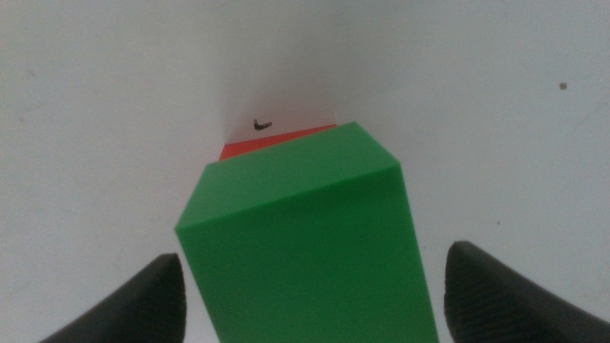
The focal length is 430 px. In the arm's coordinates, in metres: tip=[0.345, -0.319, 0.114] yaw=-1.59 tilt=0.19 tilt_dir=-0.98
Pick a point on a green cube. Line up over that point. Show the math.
Green cube: pixel (295, 227)
Going straight down, the gripper lands at: (319, 283)
Gap right in the picture ≈ -0.006 m
Gap up in the picture ≈ 0.019 m
Picture right, in the arm's axes = (cos(yaw), sin(yaw)) = (cos(-1.59), sin(-1.59)) = (-0.019, -1.000)
Picture up, in the arm's axes = (-sin(yaw), cos(yaw)) = (1.000, -0.019)
Move = gap right * picture right + gap up * picture up = -0.006 * (-0.019, -1.000) + 0.019 * (1.000, -0.019) = (0.019, 0.006) m
Target = tip + move = (0.345, -0.319) + (0.019, 0.006) = (0.364, -0.313) m
Distance to move = sqrt(0.019^2 + 0.006^2) = 0.01992 m
Lined up before moving (within 0.02 m)? 0.01992 < 0.02, so yes
